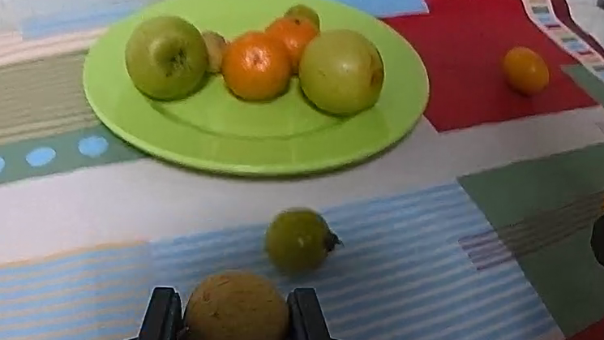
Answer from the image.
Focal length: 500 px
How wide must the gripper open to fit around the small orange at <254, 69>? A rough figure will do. Roughly 4 centimetres.
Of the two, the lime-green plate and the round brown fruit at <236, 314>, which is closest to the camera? The round brown fruit.
